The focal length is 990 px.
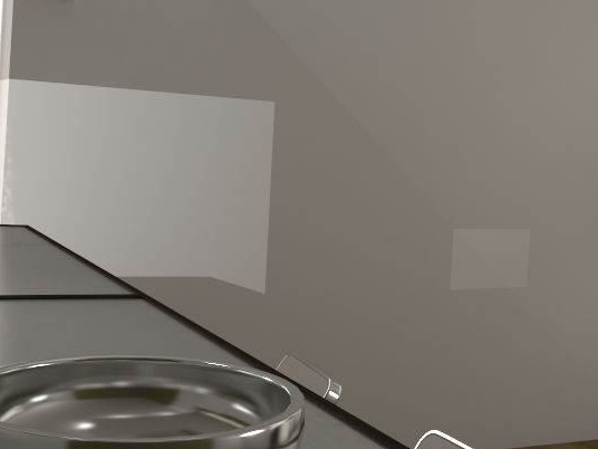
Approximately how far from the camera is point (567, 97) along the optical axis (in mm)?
4971

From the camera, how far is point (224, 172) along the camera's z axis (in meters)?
4.26

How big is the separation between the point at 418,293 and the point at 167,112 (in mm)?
1487

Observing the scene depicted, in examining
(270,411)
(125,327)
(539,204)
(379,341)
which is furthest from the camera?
(539,204)

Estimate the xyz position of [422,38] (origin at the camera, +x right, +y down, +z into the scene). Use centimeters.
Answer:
(58, -87, 459)

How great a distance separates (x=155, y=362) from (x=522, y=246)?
4.08 meters

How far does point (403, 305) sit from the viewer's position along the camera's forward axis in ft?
15.4

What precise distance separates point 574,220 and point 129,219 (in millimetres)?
2323

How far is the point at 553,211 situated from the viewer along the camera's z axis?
501 centimetres

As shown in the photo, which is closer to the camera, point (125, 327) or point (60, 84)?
point (125, 327)

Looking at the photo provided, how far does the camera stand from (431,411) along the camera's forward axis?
4814 mm

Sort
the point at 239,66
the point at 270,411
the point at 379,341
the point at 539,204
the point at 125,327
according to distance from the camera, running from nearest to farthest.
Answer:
the point at 270,411, the point at 125,327, the point at 239,66, the point at 379,341, the point at 539,204

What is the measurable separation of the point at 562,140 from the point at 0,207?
274 cm

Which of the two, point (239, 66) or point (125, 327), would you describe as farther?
point (239, 66)

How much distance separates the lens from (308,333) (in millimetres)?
4500

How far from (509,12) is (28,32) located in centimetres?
227

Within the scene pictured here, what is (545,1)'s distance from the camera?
4855 millimetres

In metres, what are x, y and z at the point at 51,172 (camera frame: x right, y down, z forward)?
(-0.96, -0.21, 3.97)

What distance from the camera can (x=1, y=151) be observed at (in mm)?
3959

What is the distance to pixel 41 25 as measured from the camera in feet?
12.8

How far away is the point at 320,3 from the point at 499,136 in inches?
45.0

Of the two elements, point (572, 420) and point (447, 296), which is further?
point (572, 420)

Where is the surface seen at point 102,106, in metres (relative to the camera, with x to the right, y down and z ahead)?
(-0.78, -0.47, 4.02)
